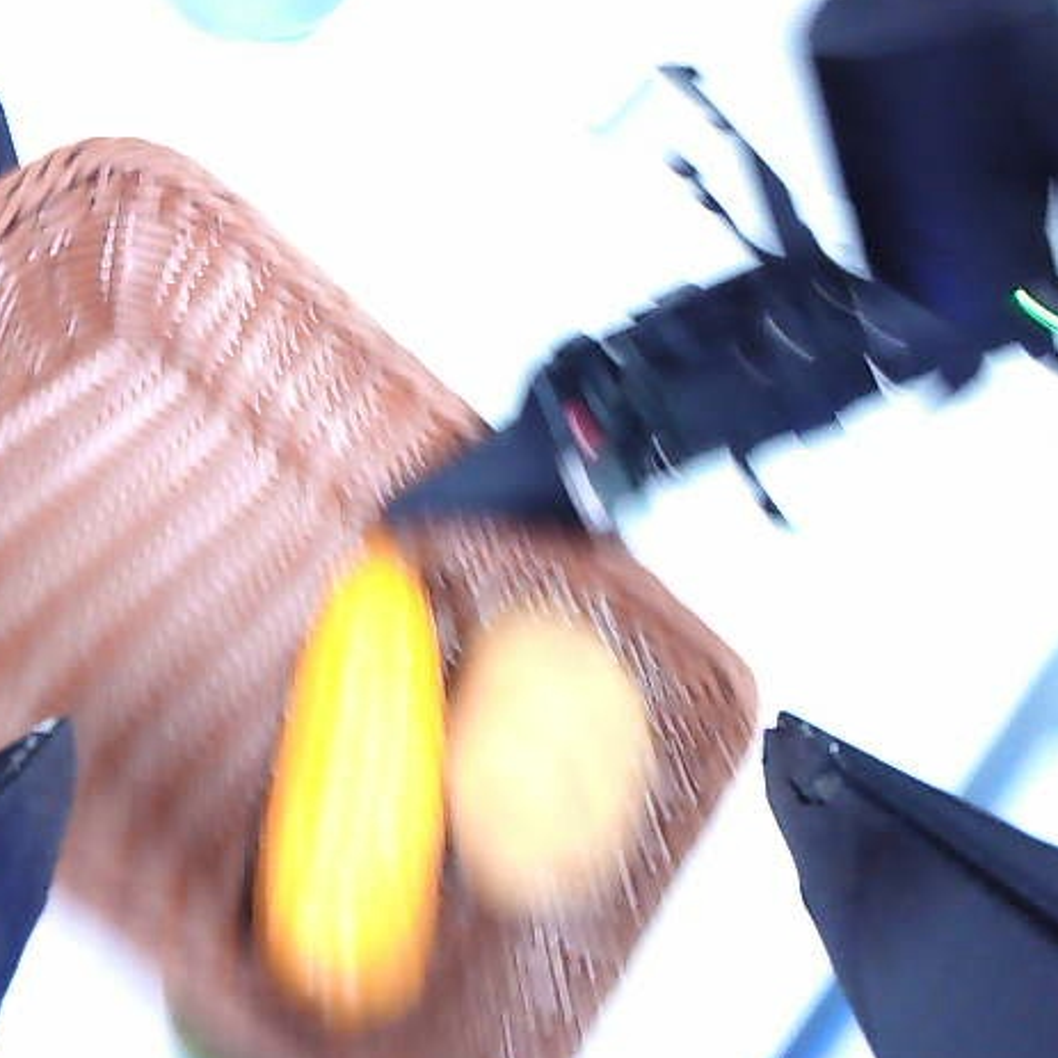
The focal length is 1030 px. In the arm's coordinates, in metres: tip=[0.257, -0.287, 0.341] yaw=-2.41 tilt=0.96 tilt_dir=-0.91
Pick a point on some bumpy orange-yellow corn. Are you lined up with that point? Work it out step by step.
Bumpy orange-yellow corn: at (350, 780)
Where the gripper would land if lowered vertically: (357, 1030)
Offset right in the image ~ -0.006 m
Offset up in the image ~ 0.056 m
Image right, in the arm's axes = (cos(yaw), sin(yaw)) = (cos(-2.41), sin(-2.41)) = (-0.744, -0.668)
Image up, in the arm's axes = (-sin(yaw), cos(yaw)) = (0.668, -0.744)
Move = offset right * image right + offset up * image up = -0.006 * (-0.744, -0.668) + 0.056 * (0.668, -0.744) = (0.042, -0.038) m
New position = tip + move = (0.257, -0.287) + (0.042, -0.038) = (0.299, -0.325) m
Length of the move = sqrt(0.042**2 + (-0.038)**2) = 0.057 m
Lined up (within 0.02 m)? 0.057 >= 0.02, so no
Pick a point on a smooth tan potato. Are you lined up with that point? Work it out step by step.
Smooth tan potato: at (549, 757)
Where the gripper would land if lowered vertically: (357, 1030)
Offset right in the image ~ 0.054 m
Offset up in the image ~ 0.069 m
Image right, in the arm's axes = (cos(yaw), sin(yaw)) = (cos(-2.41), sin(-2.41)) = (-0.744, -0.668)
Image up, in the arm's axes = (-sin(yaw), cos(yaw)) = (0.668, -0.744)
Move = offset right * image right + offset up * image up = 0.054 * (-0.744, -0.668) + 0.069 * (0.668, -0.744) = (0.006, -0.087) m
New position = tip + move = (0.257, -0.287) + (0.006, -0.087) = (0.263, -0.374) m
Length of the move = sqrt(0.006**2 + (-0.087)**2) = 0.087 m
Lined up (within 0.02 m)? 0.087 >= 0.02, so no
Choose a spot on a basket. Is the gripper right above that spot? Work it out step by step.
Basket: at (44, 497)
Where the gripper would land if lowered vertically: (357, 1030)
Offset right in the image ~ -0.120 m
Offset up in the image ~ 0.173 m
Image right, in the arm's axes = (cos(yaw), sin(yaw)) = (cos(-2.41), sin(-2.41)) = (-0.744, -0.668)
Image up, in the arm's axes = (-sin(yaw), cos(yaw)) = (0.668, -0.744)
Move = offset right * image right + offset up * image up = -0.120 * (-0.744, -0.668) + 0.173 * (0.668, -0.744) = (0.205, -0.049) m
New position = tip + move = (0.257, -0.287) + (0.205, -0.049) = (0.462, -0.336) m
Length of the move = sqrt(0.205**2 + (-0.049)**2) = 0.211 m
Lined up (within 0.02 m)? 0.211 >= 0.02, so no
